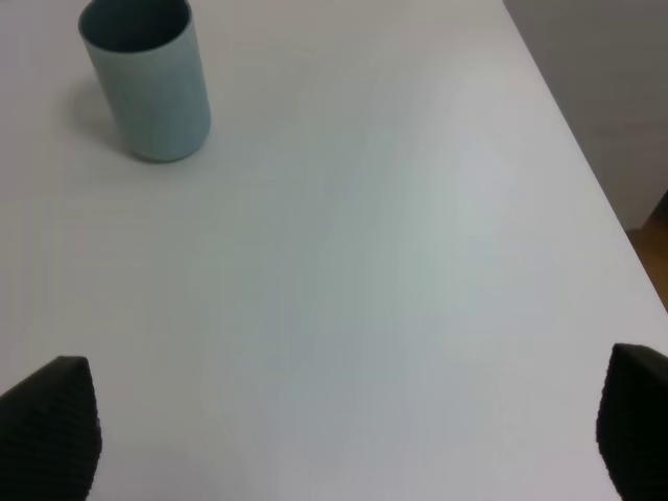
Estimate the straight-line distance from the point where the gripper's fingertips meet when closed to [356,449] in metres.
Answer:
0.240

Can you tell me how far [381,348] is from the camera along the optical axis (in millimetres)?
387

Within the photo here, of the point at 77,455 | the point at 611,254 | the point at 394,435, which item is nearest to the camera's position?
the point at 77,455

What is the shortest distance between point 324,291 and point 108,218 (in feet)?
0.521

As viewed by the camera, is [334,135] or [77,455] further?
[334,135]

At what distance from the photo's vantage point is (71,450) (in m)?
0.109

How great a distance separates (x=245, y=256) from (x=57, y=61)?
10.44 inches

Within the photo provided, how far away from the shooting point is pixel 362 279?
41.9 cm

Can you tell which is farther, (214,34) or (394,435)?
(214,34)

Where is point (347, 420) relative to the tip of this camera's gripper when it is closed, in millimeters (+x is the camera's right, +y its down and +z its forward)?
(4, 65, 238)

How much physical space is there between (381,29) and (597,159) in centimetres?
64.0

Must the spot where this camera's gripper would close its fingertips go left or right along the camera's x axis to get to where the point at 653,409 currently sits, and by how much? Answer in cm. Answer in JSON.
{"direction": "right", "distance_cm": 4.9}

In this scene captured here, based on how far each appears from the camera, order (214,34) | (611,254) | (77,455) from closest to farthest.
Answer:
(77,455), (611,254), (214,34)

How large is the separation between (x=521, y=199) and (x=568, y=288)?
3.18 inches

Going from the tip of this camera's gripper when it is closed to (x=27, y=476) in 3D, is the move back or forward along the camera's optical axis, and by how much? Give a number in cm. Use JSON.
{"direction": "back", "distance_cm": 2.6}

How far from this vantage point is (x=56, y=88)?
0.520 metres

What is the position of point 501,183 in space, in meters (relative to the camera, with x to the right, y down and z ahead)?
(0.124, -0.051, 0.480)

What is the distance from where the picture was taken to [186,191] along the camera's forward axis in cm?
45.9

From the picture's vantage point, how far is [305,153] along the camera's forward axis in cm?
48.9

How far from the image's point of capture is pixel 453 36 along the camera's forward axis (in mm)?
595

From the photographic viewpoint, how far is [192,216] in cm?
44.4

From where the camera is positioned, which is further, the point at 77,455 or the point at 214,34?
the point at 214,34

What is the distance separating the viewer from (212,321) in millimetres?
392

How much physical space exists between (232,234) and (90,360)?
0.401 ft

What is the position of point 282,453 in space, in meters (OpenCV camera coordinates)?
(-0.029, 0.109, 0.344)

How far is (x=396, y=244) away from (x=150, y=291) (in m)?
0.165

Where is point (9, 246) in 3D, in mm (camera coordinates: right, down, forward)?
(-212, -3, 418)
